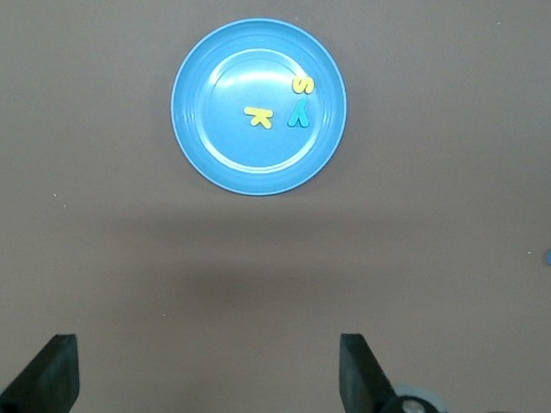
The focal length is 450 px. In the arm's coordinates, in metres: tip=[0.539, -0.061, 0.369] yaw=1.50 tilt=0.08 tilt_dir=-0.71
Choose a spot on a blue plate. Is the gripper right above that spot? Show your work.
Blue plate: at (259, 99)
Spot straight below the gripper: (244, 182)
Error right in the picture ≈ 0.018 m
Error up in the picture ≈ 0.096 m
Picture right, in the arm's axes = (cos(yaw), sin(yaw)) = (cos(1.50), sin(1.50)) = (0.071, 0.997)
Picture up, in the arm's axes = (-sin(yaw), cos(yaw)) = (-0.997, 0.071)
Move = error right · picture right + error up · picture up = 0.018 · (0.071, 0.997) + 0.096 · (-0.997, 0.071) = (-0.094, 0.025) m
Goal = tip + move = (0.539, -0.061) + (-0.094, 0.025) = (0.445, -0.036) m
Length of the move = √((-0.094)² + 0.025²) = 0.097 m
Lined up (within 0.02 m)? 0.097 ≥ 0.02, so no
